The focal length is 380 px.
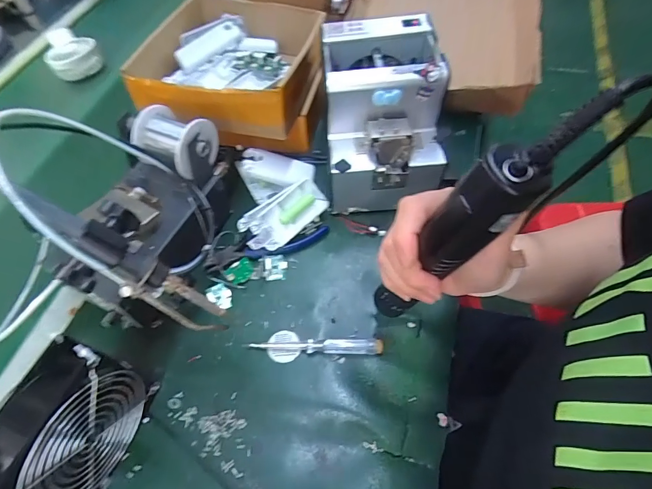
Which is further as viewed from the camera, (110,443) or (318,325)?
(318,325)

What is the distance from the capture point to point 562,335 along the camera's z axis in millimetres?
287

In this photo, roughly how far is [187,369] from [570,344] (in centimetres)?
33.1

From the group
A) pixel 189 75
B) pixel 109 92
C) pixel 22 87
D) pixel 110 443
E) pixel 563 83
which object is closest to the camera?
pixel 110 443

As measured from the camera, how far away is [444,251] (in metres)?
0.259

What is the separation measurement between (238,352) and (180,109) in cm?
28.9

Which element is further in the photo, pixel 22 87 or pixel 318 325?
pixel 22 87

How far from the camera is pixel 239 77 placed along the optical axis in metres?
0.488

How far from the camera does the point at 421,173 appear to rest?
0.429m

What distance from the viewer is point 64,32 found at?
0.695 metres

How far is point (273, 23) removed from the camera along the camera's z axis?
1.805 feet

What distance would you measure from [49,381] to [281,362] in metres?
0.199

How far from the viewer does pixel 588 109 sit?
0.186 metres

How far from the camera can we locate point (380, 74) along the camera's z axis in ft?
1.312

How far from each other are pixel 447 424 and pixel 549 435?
11.5 centimetres

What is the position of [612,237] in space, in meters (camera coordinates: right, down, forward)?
(0.258, -0.006, 0.368)

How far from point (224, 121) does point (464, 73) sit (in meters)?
0.905

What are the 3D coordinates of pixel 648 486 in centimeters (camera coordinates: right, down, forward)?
(15.9, 12.0, 20.3)

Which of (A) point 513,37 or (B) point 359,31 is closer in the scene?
(B) point 359,31

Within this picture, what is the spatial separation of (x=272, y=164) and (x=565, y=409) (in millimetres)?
384

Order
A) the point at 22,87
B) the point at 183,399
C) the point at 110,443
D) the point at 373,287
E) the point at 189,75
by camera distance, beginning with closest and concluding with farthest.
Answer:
the point at 110,443, the point at 183,399, the point at 373,287, the point at 189,75, the point at 22,87

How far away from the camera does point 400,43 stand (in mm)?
452

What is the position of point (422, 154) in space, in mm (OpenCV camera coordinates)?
(105, -99, 428)
